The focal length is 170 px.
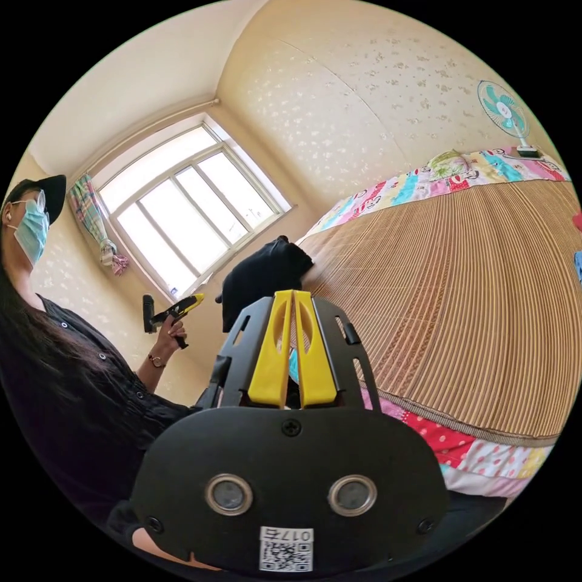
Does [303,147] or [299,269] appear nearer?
[299,269]

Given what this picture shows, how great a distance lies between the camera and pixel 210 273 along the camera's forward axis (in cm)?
172.5

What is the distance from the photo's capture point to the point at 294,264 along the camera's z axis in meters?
0.804

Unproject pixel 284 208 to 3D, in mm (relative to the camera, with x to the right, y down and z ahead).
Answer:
(-86, -1151, 2043)

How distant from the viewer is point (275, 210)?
2.075 m

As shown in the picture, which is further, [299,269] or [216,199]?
[216,199]

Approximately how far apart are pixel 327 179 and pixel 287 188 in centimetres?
56.3

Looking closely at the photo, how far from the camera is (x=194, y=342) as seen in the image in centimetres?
163.1

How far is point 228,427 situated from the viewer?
4.3 centimetres

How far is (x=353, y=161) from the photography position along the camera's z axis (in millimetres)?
1257

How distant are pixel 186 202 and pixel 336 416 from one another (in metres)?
2.329

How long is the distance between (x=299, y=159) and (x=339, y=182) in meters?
0.577

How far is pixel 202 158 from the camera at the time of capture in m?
1.631

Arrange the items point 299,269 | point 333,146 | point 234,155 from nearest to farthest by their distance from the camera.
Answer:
point 299,269 → point 333,146 → point 234,155

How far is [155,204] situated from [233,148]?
4.174 ft

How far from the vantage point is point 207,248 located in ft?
5.873

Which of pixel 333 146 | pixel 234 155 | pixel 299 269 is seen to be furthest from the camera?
pixel 234 155

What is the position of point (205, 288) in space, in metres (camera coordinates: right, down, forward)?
(-0.911, -0.086, 1.659)

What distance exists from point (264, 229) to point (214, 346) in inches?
56.85

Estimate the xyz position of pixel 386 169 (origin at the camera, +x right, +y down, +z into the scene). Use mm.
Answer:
(838, -1113, 1098)

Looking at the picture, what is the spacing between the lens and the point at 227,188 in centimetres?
181.6

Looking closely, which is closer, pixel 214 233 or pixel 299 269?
pixel 299 269

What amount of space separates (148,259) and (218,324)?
44.46 inches
